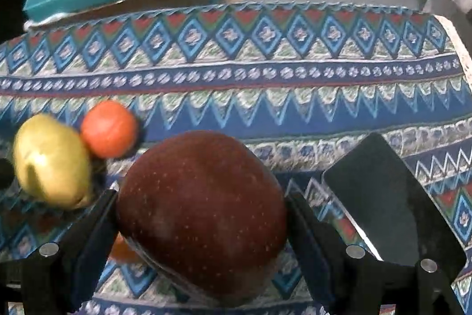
Q: Please check if the orange located at column 110, row 129's width goes beyond 2.5cm. Answer yes or no.
A: yes
Q: Could you tell me how far apart the orange located at column 110, row 129 and the pear located at column 51, row 157 really are? (Unit: centimeters) Round it.
A: ~5cm
